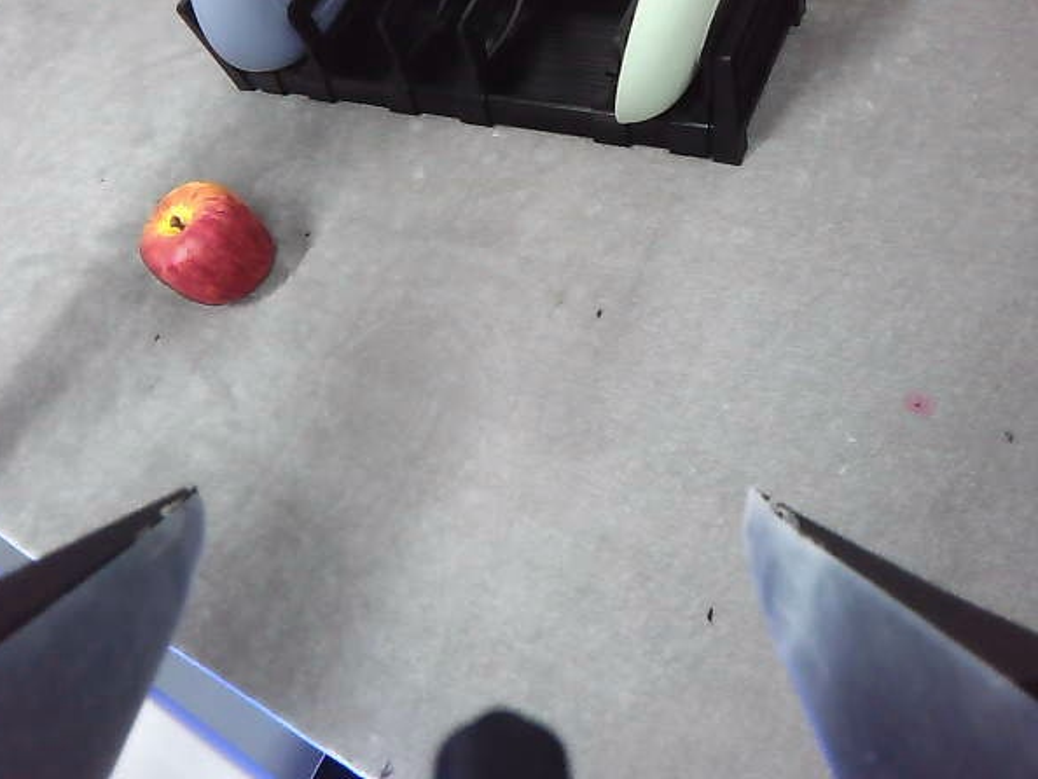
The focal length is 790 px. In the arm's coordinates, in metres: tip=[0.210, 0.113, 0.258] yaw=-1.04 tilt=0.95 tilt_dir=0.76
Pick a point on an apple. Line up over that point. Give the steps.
Apple: pixel (205, 245)
Where the gripper would land: (660, 706)
Error right in the image ≈ -0.235 m
Error up in the image ≈ 0.250 m
Image right, in the arm's axes = (cos(yaw), sin(yaw)) = (cos(-1.04), sin(-1.04)) = (0.506, -0.862)
Image up, in the arm's axes = (-sin(yaw), cos(yaw)) = (0.862, 0.506)
Move = error right × image right + error up × image up = -0.235 × (0.506, -0.862) + 0.250 × (0.862, 0.506) = (0.097, 0.329) m
Goal = tip + move = (0.210, 0.113) + (0.097, 0.329) = (0.307, 0.442) m
Length of the move = √(0.097² + 0.329²) = 0.343 m
Already lined up (within 0.02 m)? 0.343 ≥ 0.02, so no
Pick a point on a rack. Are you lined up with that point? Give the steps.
Rack: pixel (500, 46)
Where the gripper would land: (660, 706)
Error right in the image ≈ -0.056 m
Error up in the image ≈ 0.384 m
Image right, in the arm's axes = (cos(yaw), sin(yaw)) = (cos(-1.04), sin(-1.04)) = (0.506, -0.862)
Image up, in the arm's axes = (-sin(yaw), cos(yaw)) = (0.862, 0.506)
Move = error right × image right + error up × image up = -0.056 × (0.506, -0.862) + 0.384 × (0.862, 0.506) = (0.303, 0.243) m
Goal = tip + move = (0.210, 0.113) + (0.303, 0.243) = (0.513, 0.356) m
Length of the move = √(0.303² + 0.243²) = 0.388 m
Lined up (within 0.02 m)? 0.388 ≥ 0.02, so no
